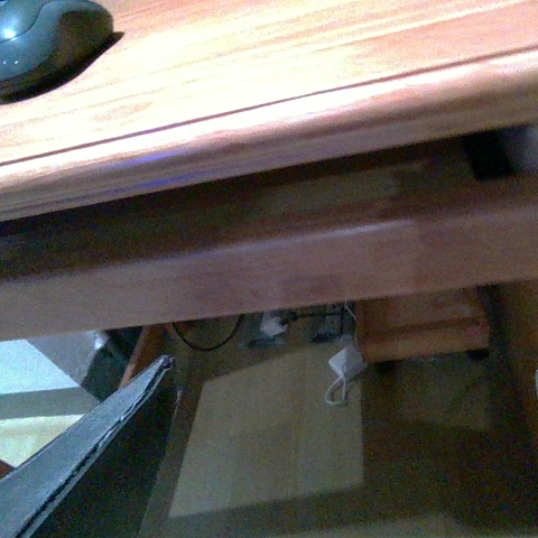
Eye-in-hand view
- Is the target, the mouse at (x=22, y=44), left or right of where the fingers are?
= left
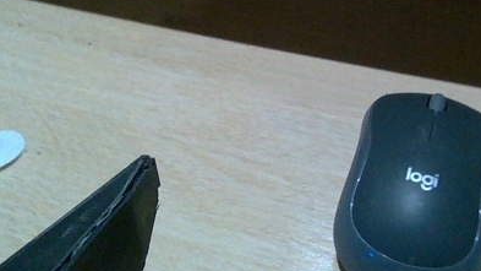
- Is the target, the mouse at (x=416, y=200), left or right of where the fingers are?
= right
